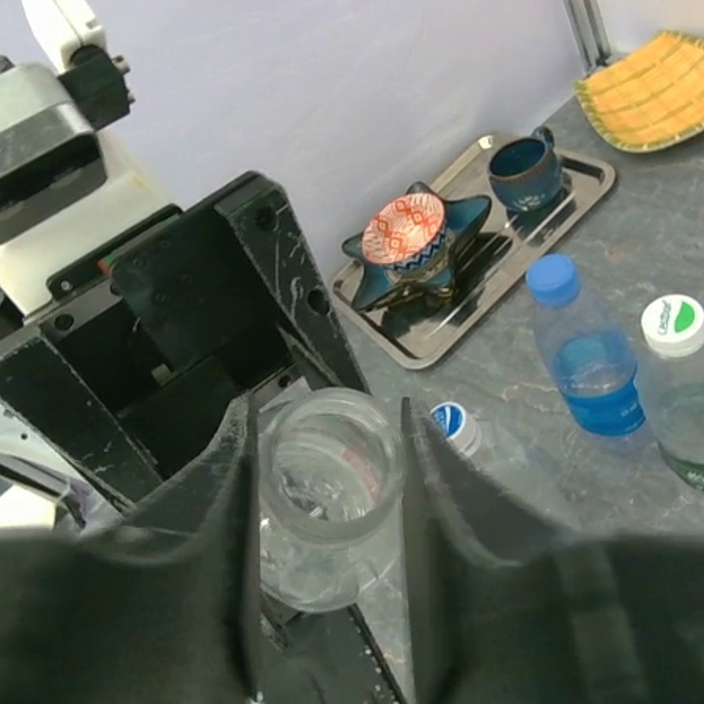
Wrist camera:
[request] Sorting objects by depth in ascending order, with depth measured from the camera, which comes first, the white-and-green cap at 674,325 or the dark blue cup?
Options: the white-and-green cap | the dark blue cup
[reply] the white-and-green cap
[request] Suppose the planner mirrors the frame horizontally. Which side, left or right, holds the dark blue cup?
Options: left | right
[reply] left
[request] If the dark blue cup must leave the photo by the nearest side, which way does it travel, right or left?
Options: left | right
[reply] right
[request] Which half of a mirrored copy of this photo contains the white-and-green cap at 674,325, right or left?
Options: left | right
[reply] left
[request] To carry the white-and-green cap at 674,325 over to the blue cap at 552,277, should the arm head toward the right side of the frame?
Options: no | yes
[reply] no
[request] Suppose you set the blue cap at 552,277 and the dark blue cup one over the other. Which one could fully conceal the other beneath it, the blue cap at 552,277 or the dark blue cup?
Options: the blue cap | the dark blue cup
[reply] the dark blue cup
